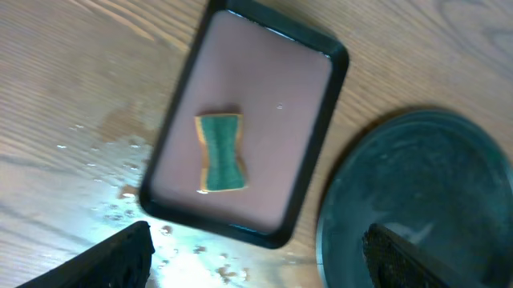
Estimate how much forward motion is left before the fingertips draw even with the green sponge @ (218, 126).
Answer: About 21.2 cm.
The green sponge is on the left or the right of the end effector?
Answer: Left.
